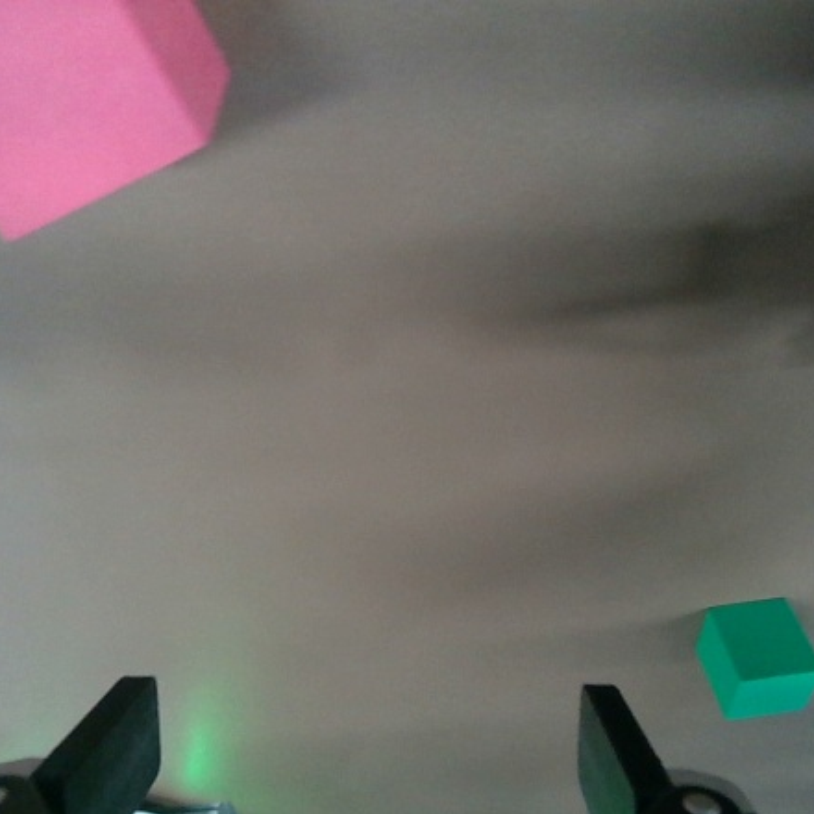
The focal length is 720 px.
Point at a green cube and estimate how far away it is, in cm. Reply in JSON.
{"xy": [764, 670], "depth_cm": 40.7}
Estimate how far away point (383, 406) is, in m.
0.305
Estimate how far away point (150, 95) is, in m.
0.159
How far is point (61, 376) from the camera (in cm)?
28.1
